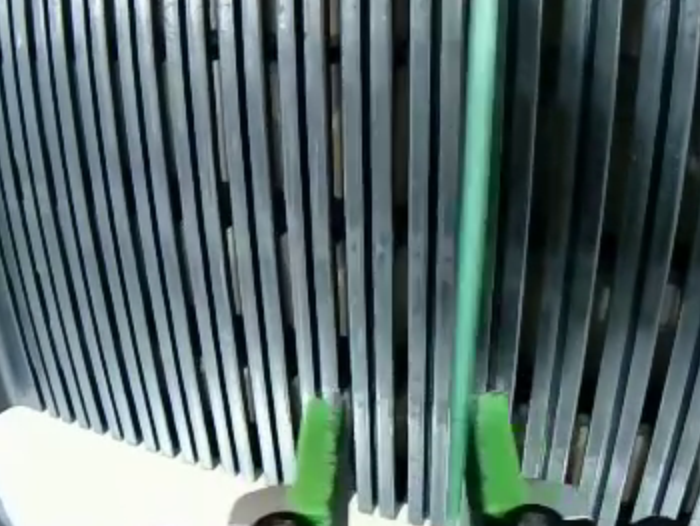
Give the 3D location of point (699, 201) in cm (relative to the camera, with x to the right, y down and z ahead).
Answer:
(7.4, -1.3, 14.1)

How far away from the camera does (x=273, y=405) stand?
21.2 centimetres

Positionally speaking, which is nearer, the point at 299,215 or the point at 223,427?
the point at 299,215

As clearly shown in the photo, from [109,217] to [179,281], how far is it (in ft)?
0.094

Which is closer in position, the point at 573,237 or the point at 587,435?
the point at 573,237

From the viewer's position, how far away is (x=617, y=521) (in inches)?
7.25

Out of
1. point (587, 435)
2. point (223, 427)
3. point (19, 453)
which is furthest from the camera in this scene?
point (19, 453)

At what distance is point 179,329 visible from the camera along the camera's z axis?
0.691ft

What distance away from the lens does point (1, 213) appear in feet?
0.728

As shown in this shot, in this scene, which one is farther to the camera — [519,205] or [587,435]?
[587,435]

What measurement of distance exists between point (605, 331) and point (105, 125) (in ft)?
0.462

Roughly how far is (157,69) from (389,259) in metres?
0.076

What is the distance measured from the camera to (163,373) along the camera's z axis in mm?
226

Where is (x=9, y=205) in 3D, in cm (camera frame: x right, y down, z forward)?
(-11.2, -1.8, 21.8)

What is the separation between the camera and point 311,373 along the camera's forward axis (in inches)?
7.76

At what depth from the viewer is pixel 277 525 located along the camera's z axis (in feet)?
0.348

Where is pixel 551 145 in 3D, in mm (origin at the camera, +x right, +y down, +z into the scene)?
(43, -25, 149)

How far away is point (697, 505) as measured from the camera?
17.1 centimetres

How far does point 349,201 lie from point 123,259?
0.255 ft

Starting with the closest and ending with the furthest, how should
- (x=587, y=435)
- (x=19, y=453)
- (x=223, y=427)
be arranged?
(x=587, y=435) → (x=223, y=427) → (x=19, y=453)

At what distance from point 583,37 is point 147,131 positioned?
11.5 centimetres

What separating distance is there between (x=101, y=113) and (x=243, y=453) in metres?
0.112

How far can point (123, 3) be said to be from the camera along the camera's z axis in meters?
0.172
